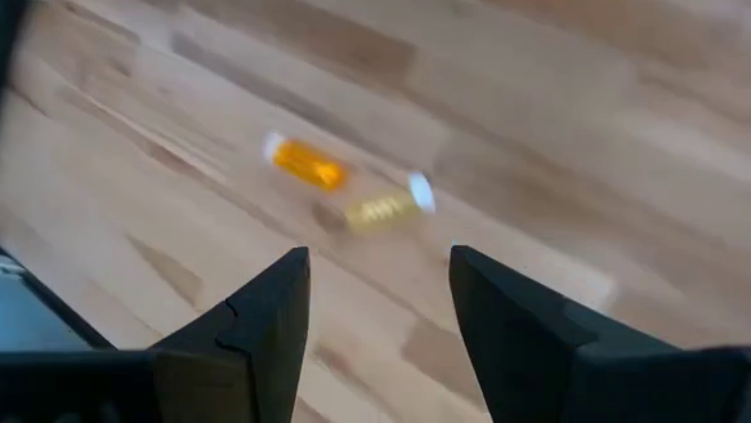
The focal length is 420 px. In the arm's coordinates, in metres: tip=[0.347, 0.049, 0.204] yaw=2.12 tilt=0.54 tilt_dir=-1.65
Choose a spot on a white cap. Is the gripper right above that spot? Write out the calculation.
White cap: at (420, 186)
Spot straight below the gripper: (490, 204)
Gap right in the picture ≈ -0.050 m
Gap up in the picture ≈ 0.012 m
Picture right, in the arm's axes = (cos(yaw), sin(yaw)) = (cos(2.12), sin(2.12)) = (-0.522, 0.853)
Picture up, in the arm's axes = (-sin(yaw), cos(yaw)) = (-0.853, -0.522)
Move = gap right · picture right + gap up · picture up = -0.050 · (-0.522, 0.853) + 0.012 · (-0.853, -0.522) = (0.016, -0.049) m
Target = tip + move = (0.347, 0.049) + (0.016, -0.049) = (0.363, 0.000) m
Length of the move = √(0.016² + (-0.049)²) = 0.052 m
Lined up (within 0.02 m)? 0.052 ≥ 0.02, so no
